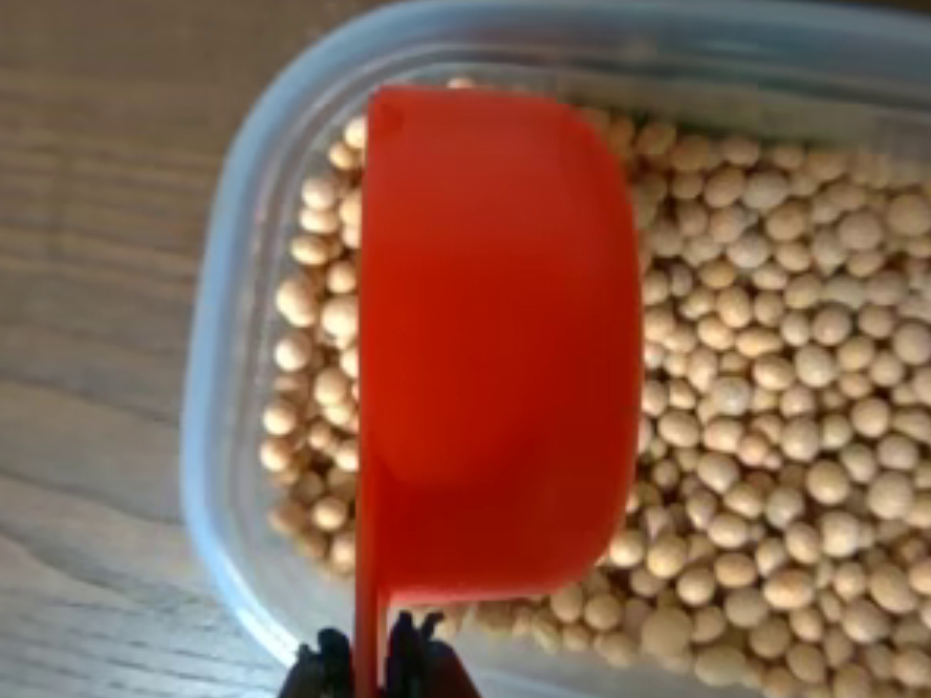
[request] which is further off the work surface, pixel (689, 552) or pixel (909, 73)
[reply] pixel (909, 73)
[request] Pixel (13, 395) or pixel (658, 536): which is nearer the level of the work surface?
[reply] pixel (13, 395)
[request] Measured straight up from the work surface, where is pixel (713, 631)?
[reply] approximately 0.051 m
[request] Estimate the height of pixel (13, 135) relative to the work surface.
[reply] approximately 0.000 m
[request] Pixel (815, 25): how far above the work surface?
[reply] approximately 0.071 m
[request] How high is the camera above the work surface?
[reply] approximately 0.228 m
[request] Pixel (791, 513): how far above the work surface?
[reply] approximately 0.047 m
